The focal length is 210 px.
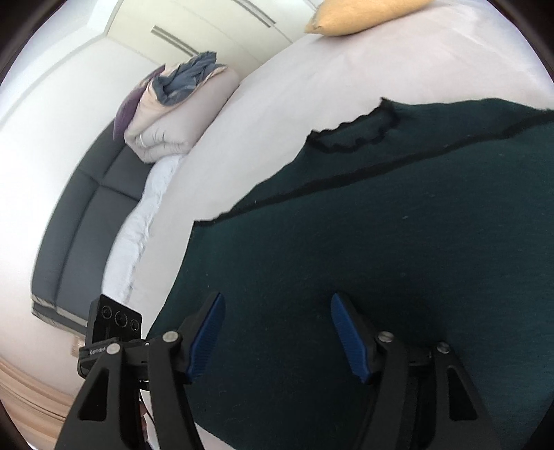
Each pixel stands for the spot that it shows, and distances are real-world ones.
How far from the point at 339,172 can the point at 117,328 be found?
28.5 centimetres

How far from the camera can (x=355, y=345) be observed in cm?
7.8

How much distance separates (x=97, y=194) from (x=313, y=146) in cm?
145.2

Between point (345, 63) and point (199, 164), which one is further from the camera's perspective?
point (199, 164)

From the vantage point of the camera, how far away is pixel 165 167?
39.07 inches

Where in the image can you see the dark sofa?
(80, 225)

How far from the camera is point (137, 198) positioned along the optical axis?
3.867ft

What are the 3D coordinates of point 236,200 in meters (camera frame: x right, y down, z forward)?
(-0.059, -0.058, 0.304)

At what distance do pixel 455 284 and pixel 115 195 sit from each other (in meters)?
1.563

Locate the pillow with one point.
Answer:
(360,17)

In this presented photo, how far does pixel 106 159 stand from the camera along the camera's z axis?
1031mm

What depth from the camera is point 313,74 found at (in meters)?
0.329

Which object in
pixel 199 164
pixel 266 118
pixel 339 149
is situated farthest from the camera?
pixel 199 164

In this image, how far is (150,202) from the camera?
943 mm

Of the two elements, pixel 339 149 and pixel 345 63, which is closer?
pixel 339 149

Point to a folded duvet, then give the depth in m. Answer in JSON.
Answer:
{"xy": [176, 117], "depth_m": 0.837}

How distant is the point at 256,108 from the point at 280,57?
56.3cm

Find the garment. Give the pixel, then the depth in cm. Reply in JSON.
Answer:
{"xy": [381, 242], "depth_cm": 12.2}

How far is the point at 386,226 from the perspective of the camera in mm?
123

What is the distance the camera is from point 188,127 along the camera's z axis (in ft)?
2.887

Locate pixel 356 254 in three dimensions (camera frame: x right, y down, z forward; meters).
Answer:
(0.051, 0.009, 0.130)
